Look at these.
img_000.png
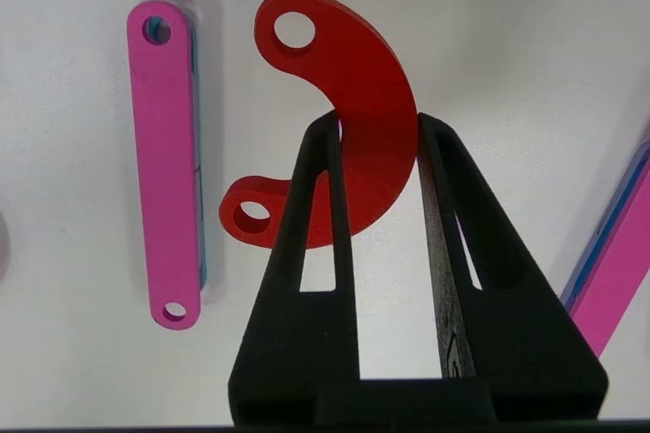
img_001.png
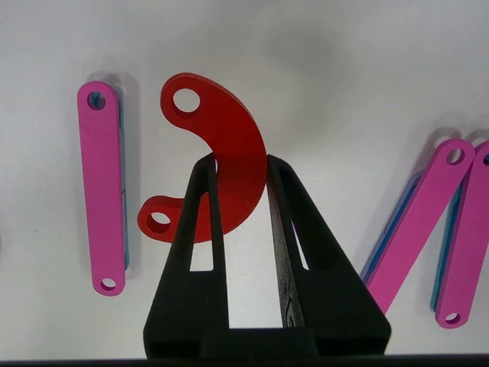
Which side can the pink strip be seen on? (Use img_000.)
Left.
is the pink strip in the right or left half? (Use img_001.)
Left.
